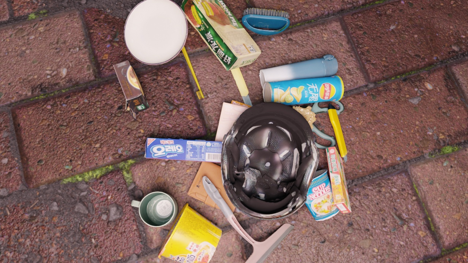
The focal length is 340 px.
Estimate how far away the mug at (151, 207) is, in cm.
83.1
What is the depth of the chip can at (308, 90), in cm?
91.8
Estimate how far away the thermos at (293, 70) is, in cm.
95.8
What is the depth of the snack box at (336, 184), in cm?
86.5
